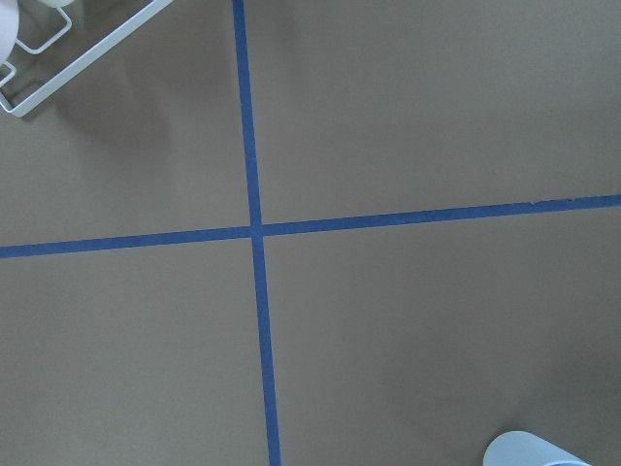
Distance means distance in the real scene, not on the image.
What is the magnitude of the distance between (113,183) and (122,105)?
7.0 cm

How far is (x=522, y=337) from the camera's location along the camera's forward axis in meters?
0.38

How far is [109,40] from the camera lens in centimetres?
39.2

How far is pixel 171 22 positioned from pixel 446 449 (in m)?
0.44

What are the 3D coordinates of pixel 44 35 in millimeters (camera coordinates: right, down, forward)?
(-236, -177, 397)

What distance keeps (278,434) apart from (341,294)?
129mm

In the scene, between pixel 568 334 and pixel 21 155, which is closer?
pixel 568 334

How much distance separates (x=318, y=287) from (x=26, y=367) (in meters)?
0.27

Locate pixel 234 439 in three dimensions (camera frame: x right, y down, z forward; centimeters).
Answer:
(-6.5, 17.3, 38.3)

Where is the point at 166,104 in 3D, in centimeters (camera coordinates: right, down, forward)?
(-12.7, -11.5, 39.6)

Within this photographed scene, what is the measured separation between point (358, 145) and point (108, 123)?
8.69 inches

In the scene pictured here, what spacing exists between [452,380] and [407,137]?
208mm

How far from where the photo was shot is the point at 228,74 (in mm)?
395

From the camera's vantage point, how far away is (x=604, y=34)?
38.2 cm

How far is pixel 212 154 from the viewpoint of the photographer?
1.287ft

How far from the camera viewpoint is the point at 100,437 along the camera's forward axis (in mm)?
388

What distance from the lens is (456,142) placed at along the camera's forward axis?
15.11 inches

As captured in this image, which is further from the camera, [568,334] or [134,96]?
[134,96]

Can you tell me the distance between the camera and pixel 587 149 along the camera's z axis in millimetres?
379

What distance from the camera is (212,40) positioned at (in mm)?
397
